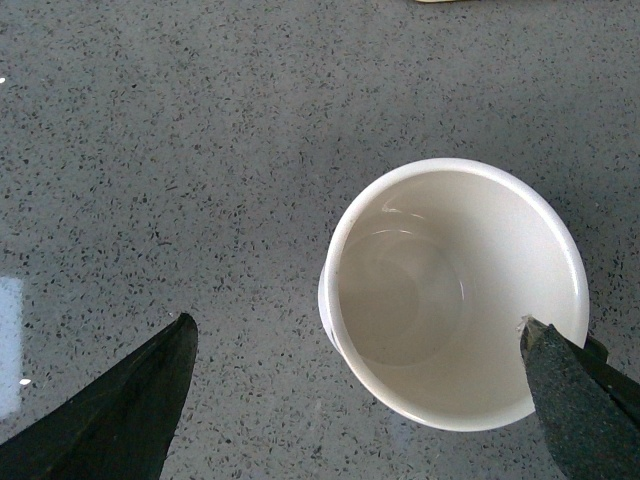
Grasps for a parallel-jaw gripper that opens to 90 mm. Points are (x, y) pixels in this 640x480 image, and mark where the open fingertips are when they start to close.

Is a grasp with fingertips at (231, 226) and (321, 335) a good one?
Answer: No

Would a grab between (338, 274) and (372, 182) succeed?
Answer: No

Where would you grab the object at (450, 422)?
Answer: [[386, 165], [409, 236]]

